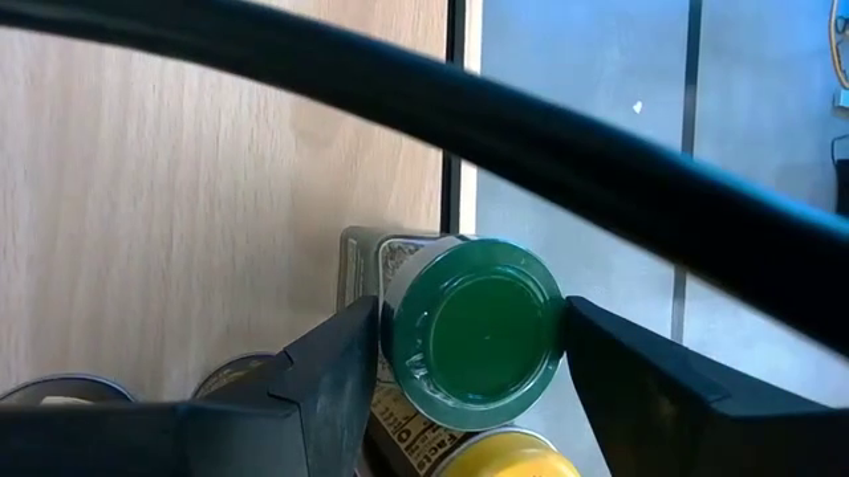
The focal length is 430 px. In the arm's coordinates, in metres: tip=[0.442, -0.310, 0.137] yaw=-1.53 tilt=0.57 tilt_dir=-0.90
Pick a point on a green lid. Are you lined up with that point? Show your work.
Green lid: pixel (475, 351)
Where the gripper would land: (472, 313)
Gap right in the picture ≈ -0.007 m
Gap up in the picture ≈ -0.006 m
Picture right, in the arm's axes = (cos(yaw), sin(yaw)) = (cos(-1.53), sin(-1.53)) = (0.041, -0.999)
Picture up, in the arm's axes = (-sin(yaw), cos(yaw)) = (0.999, 0.041)
Move = gap right · picture right + gap up · picture up = -0.007 · (0.041, -0.999) + (-0.006) · (0.999, 0.041) = (-0.006, 0.007) m
Goal = tip + move = (0.442, -0.310) + (-0.006, 0.007) = (0.436, -0.303) m
Length of the move = √((-0.006)² + 0.007²) = 0.009 m
Lined up (within 0.02 m)? 0.009 < 0.02, so yes
